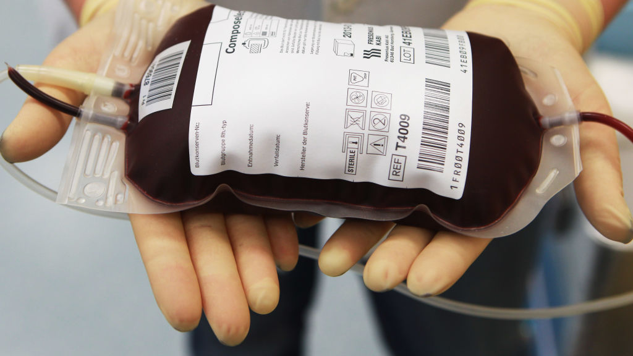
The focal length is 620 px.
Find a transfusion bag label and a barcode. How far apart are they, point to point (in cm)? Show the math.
Transfusion bag label: pixel (334, 102), depth ~ 23.3 cm
Barcode: pixel (435, 126), depth ~ 23.4 cm
Gap in the image plane ~ 3.9 cm
Depth gap = 23.4 - 23.3 = 0.1 cm
Distance = sqrt(gap in the image plane**2 + depth gap**2) = sqrt(3.9**2 + 0.1**2) = 3.9 cm
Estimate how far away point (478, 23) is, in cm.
31.5
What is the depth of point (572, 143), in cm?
25.4
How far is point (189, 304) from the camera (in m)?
0.227
